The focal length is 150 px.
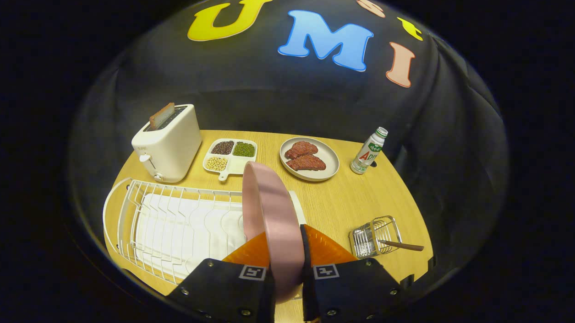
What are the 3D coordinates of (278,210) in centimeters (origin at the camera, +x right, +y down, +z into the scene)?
(-0.6, 3.8, 9.8)

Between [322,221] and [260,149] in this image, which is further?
[260,149]

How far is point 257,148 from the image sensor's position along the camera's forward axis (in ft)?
1.720

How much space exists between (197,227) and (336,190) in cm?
38.4

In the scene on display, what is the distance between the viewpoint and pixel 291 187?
0.403m

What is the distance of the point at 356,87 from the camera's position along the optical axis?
526 millimetres

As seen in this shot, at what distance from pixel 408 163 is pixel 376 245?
0.847 metres

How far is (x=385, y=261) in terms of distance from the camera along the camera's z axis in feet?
0.739

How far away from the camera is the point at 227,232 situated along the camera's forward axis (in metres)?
0.265

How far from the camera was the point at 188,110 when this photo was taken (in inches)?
13.80

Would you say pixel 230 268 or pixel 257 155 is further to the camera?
pixel 257 155

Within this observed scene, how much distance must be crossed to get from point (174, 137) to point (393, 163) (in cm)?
118.8

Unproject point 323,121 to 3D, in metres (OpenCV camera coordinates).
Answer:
(0.162, -0.209, 0.652)

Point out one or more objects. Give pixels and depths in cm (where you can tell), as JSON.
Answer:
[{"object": "small bottle", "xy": [368, 151], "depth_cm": 41.9}, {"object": "pink plate", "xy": [271, 212], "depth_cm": 9.3}, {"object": "small wire basket", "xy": [374, 235]}, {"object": "white wire dish rack", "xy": [173, 221]}, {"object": "white toaster", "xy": [170, 142], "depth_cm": 27.2}]

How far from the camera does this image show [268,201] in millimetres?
100

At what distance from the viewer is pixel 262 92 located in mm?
527

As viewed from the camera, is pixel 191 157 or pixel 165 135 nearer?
pixel 165 135

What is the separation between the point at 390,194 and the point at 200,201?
58.2 centimetres
